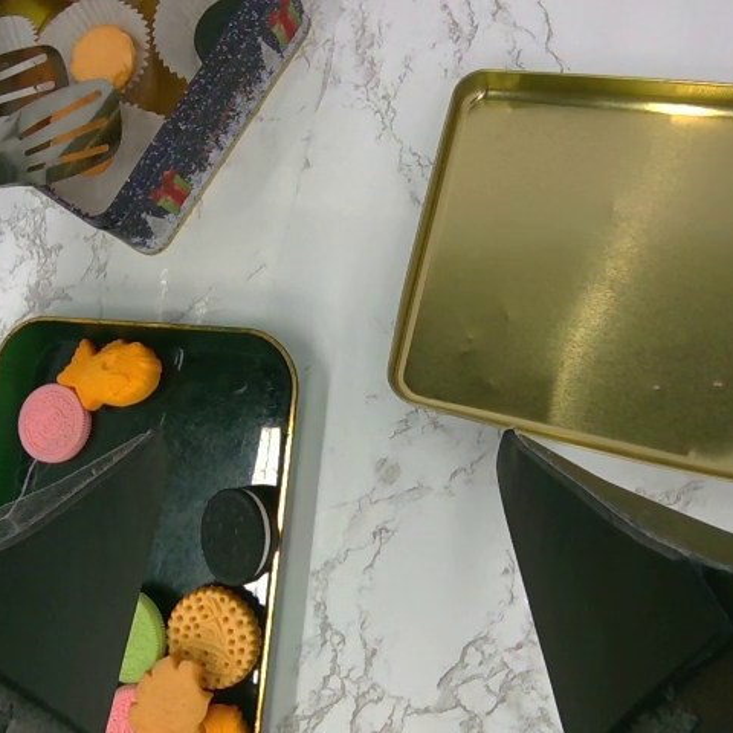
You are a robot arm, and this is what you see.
1. To protect a centred gripper from the pink cookie at (55,423), on which side should a bumper pad go, right or left?
Options: left | right
left
2. If this image were rotated 180 degrees, which side of the fish-shaped orange cookie at (119,374) would the gripper be on, left or right?
Options: left | right
left
